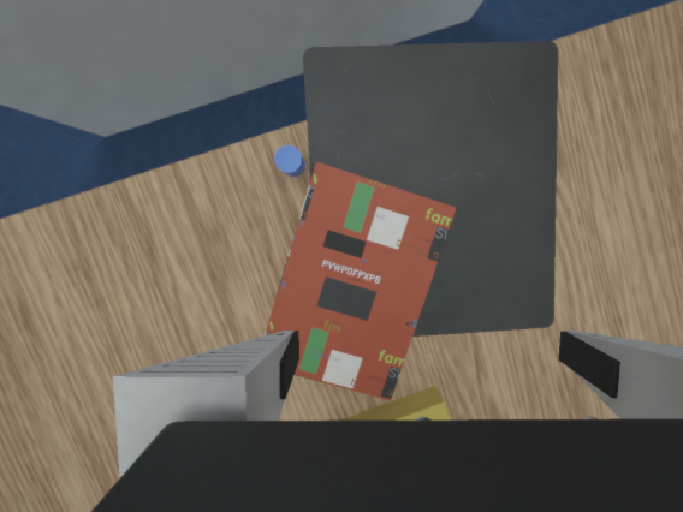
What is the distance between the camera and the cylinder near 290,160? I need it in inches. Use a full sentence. Seen from the camera, the cylinder near 290,160 lies at a depth of 13.8in.
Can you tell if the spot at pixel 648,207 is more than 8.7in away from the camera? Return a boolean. true
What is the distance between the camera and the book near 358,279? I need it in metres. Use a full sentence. The z-distance from the camera to the book near 358,279 is 0.399m.
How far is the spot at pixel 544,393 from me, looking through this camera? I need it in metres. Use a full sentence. The camera is separated from the spot at pixel 544,393 by 0.434m.
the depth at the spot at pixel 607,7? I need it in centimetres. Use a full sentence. The camera sees the spot at pixel 607,7 at a depth of 114.4cm.
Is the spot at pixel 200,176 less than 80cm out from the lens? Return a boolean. true
